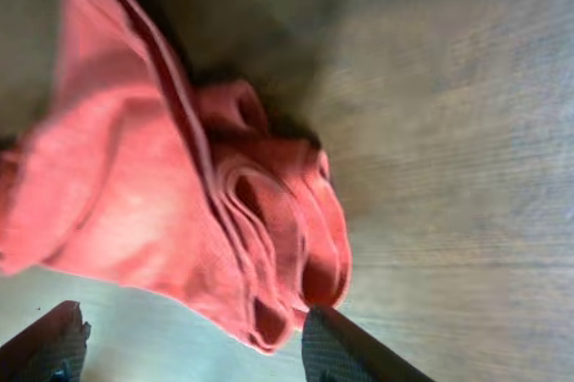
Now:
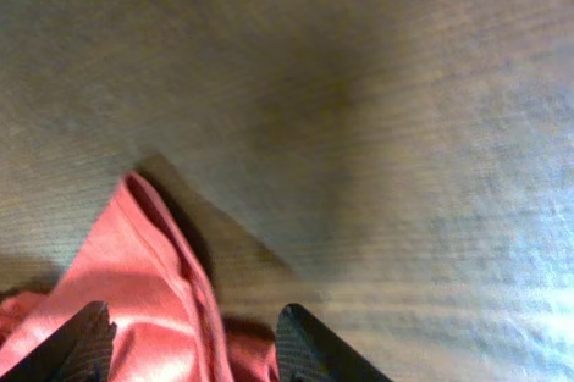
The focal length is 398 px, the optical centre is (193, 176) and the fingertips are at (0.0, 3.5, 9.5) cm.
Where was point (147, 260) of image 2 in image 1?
[109, 31]
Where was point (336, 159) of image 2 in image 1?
out of view
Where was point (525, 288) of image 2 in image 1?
out of view
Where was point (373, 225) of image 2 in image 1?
out of view
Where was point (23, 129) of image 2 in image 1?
out of view
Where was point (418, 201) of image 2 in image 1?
out of view
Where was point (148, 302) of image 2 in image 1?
[123, 80]
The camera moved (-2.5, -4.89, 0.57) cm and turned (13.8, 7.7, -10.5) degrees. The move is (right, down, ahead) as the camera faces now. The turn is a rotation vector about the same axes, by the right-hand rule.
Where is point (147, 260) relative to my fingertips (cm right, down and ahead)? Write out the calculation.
Same point in image 1: (109, 31)
Lens distortion: small
Corrected for the turn = (109, 31) rotated by (-13.8, -7.7, 10.5) degrees = (77, 112)
Parallax in y = 112 - 260 = -148 px
Pixels from centre = 112 - 176 = -64 px
Depth = (focal length * move down - pixels from centre * move ahead) / parallax = (398 * (-4.89) - (-64) * 0.57) / (-148) = (-1946.22 - (-36.48)) / (-148) = -1909.74 / (-148) = 12.9 cm
Right of the camera = (x - centre x) * depth / focal length = (147 - 193) * 12.9 / 398 = -1.5 cm
Down from the camera = (y - centre y) * depth / focal length = (260 - 176) * 12.9 / 398 = 2.7 cm
Offset = (right, down, depth) - fingertips = (-1.5, 2.7, 12.9) - (0.0, 3.5, 9.5) = (-1.5, -0.8, 3.4) cm
Would the fingertips close on that exact spot? no
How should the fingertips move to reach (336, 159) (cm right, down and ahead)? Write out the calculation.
Same point in image 1: out of view, so can't triangulate
Depth: about 9.4 cm
Right of the camera = (x - centre x) * depth / focal length = (336 - 193) * 9.4 / 398 = 3.4 cm
Down from the camera = (y - centre y) * depth / focal length = (159 - 176) * 9.4 / 398 = -0.4 cm
Offset = (right, down, depth) - fingertips = (3.4, -0.4, 9.4) - (0.0, 3.5, 9.5) = (3.4, -3.9, -0.1) cm
Would the fingertips close on that exact spot? no
